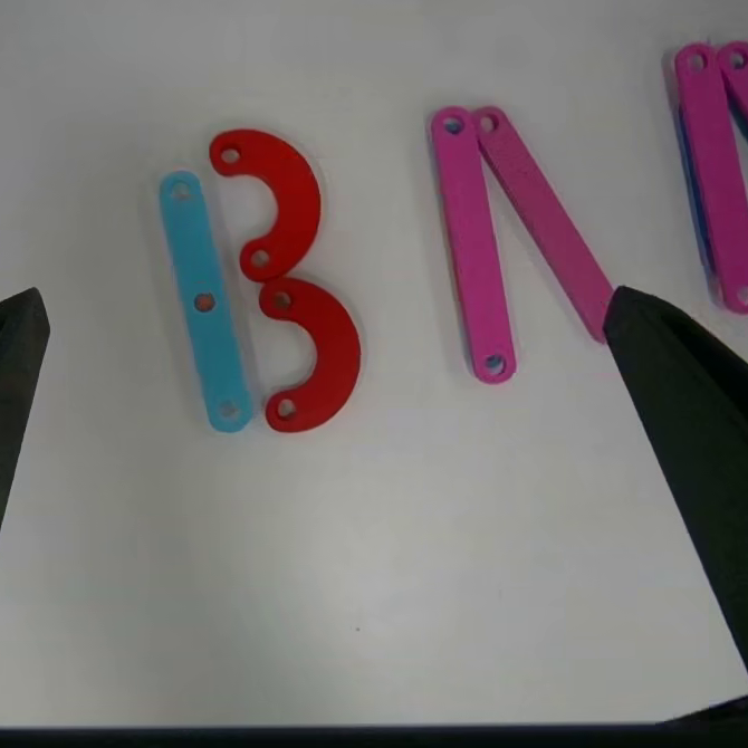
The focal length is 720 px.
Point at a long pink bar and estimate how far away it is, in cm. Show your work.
Location: (719, 182)
Opposite edges: (690, 44), (746, 313)
Size in pixels = √((746 - 690)² + (313 - 44)²) = 275 px
Actual size ≈ 13.0 cm
Depth = focal length × actual size / size in pixels = 720 × 13.0 / 275 = 34.0 cm
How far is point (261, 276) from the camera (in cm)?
33.2
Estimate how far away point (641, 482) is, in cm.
34.0
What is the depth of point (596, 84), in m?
0.35
